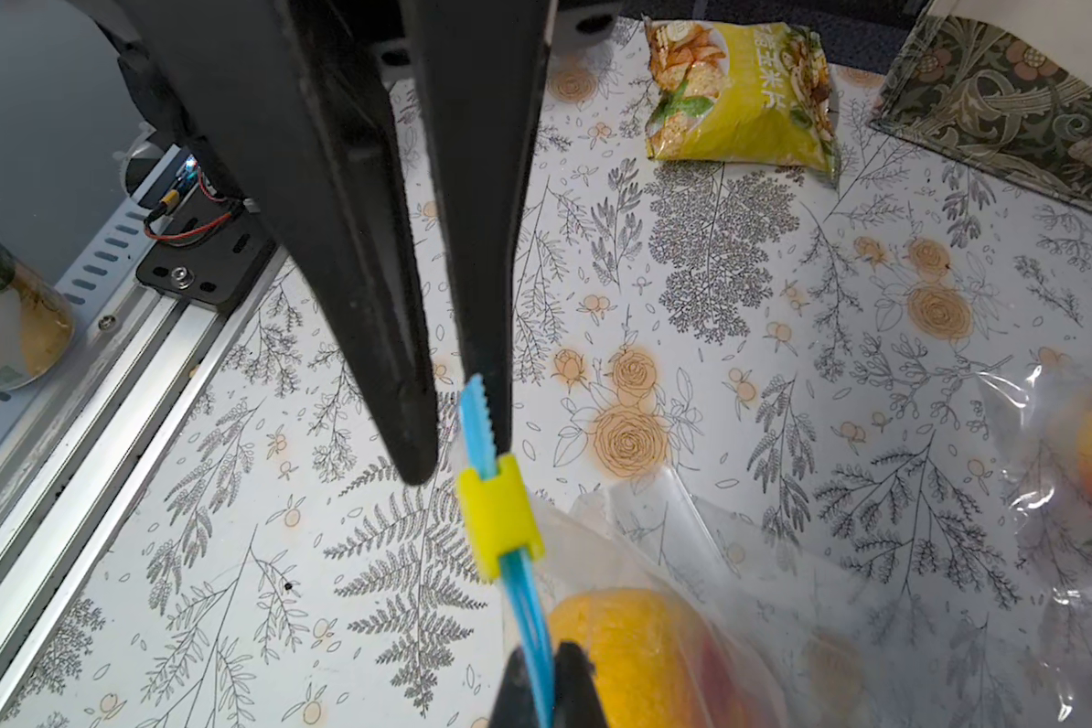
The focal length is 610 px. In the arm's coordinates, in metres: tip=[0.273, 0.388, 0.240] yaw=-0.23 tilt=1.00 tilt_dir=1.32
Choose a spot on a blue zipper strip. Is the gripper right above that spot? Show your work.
Blue zipper strip: at (531, 624)
Going straight down, the gripper lands at: (525, 711)
Gap right in the picture ≈ -0.003 m
Gap up in the picture ≈ 0.007 m
Picture right, in the arm's axes = (cos(yaw), sin(yaw)) = (cos(-0.23), sin(-0.23)) = (0.974, -0.228)
Picture up, in the arm's axes = (-sin(yaw), cos(yaw)) = (0.228, 0.974)
Move = gap right * picture right + gap up * picture up = -0.003 * (0.974, -0.228) + 0.007 * (0.228, 0.974) = (-0.001, 0.008) m
Target = tip + move = (0.273, 0.388) + (-0.001, 0.008) = (0.272, 0.396) m
Distance to move = sqrt((-0.001)^2 + 0.008^2) = 0.008 m
Lined up (within 0.02 m)? 0.008 < 0.02, so yes
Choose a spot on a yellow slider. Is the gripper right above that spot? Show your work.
Yellow slider: at (499, 518)
Going straight down, the gripper lands at: (525, 711)
Gap right in the picture ≈ -0.007 m
Gap up in the picture ≈ 0.019 m
Picture right, in the arm's axes = (cos(yaw), sin(yaw)) = (cos(-0.23), sin(-0.23)) = (0.974, -0.228)
Picture up, in the arm's axes = (-sin(yaw), cos(yaw)) = (0.228, 0.974)
Move = gap right * picture right + gap up * picture up = -0.007 * (0.974, -0.228) + 0.019 * (0.228, 0.974) = (-0.002, 0.020) m
Target = tip + move = (0.273, 0.388) + (-0.002, 0.020) = (0.271, 0.408) m
Distance to move = sqrt((-0.002)^2 + 0.020^2) = 0.02010 m
Lined up (within 0.02 m)? 0.02010 >= 0.02, so no
